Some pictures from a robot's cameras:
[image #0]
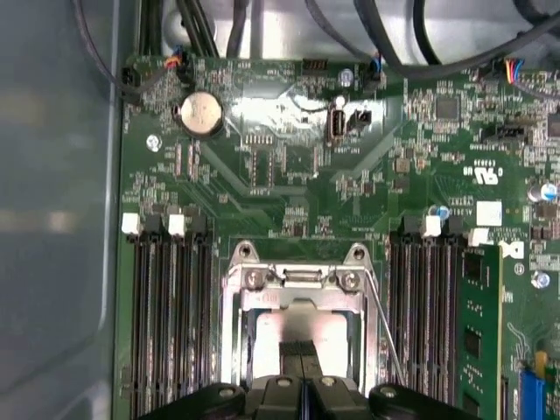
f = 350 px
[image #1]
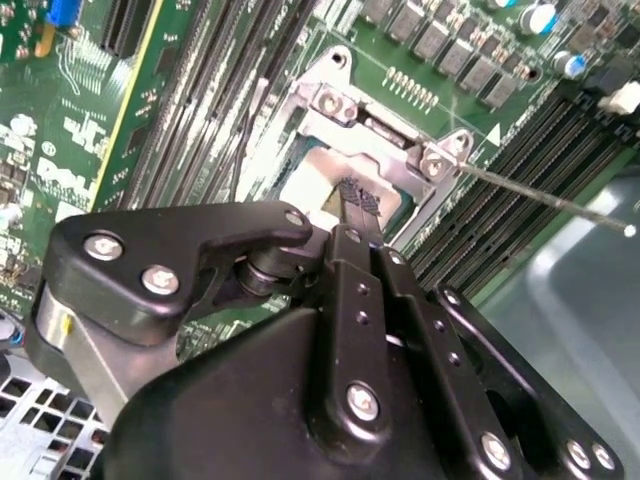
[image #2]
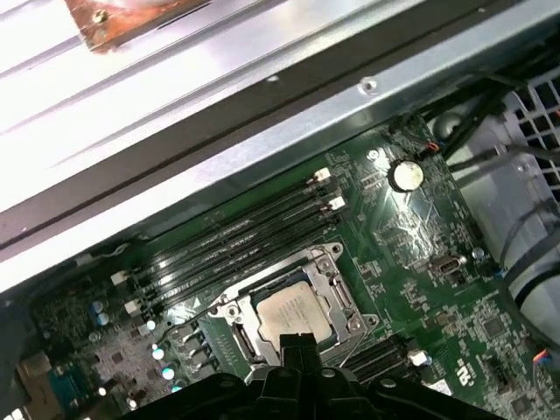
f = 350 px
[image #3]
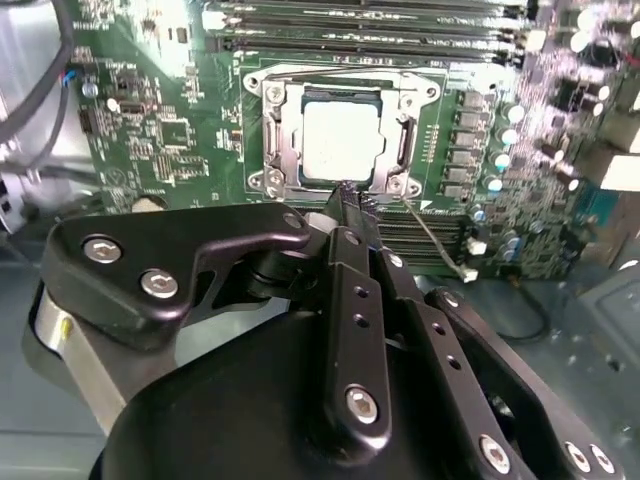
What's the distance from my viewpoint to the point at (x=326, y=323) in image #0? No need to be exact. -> 0.16 meters
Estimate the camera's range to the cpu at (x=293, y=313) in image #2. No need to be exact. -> 0.23 meters
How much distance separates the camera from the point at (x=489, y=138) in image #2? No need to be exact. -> 0.26 meters
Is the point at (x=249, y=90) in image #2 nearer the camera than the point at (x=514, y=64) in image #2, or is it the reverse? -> The point at (x=249, y=90) in image #2
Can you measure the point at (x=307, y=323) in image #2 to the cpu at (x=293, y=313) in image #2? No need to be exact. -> 0.01 meters
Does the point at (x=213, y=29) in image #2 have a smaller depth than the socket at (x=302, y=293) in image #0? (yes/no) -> No
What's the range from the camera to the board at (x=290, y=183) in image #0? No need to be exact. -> 0.17 meters
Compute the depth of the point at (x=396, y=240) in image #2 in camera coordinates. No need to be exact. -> 0.24 meters
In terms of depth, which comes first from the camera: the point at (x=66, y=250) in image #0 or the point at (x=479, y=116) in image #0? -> The point at (x=66, y=250) in image #0
